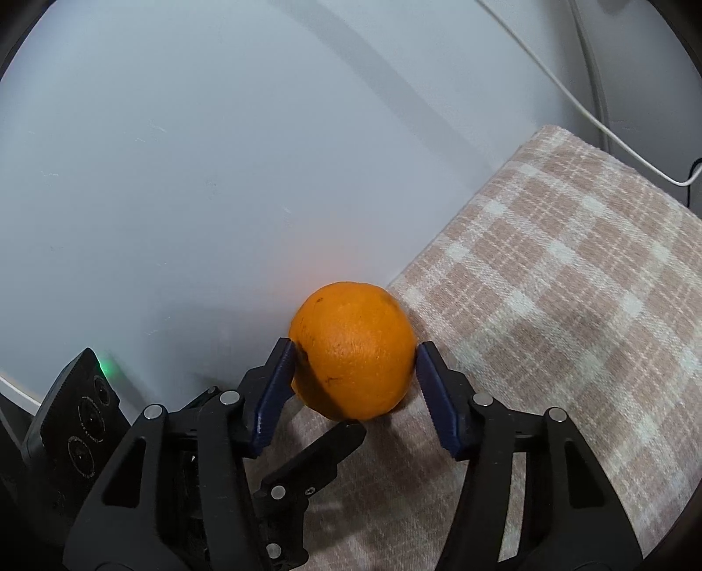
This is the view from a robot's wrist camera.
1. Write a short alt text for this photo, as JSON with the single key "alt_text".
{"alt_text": "A round orange fruit between the dark fingers of a gripper, beside a pale wall and a fabric surface."}
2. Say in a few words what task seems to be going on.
Gripping a piece of fruit
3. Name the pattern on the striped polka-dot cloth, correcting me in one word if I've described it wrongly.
Checked
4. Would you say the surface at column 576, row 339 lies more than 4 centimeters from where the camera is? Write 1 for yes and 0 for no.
1
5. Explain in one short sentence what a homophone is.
A homophone is a word that sounds the same as another word but has a different meaning.
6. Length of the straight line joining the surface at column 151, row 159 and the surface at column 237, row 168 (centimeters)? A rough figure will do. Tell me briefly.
It comes to 3 centimeters.
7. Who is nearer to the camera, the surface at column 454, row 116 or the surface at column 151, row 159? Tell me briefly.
It looks like the surface at column 151, row 159 is nearer.
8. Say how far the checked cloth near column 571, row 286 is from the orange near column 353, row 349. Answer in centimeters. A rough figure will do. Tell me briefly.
My estimate is 9 centimeters.
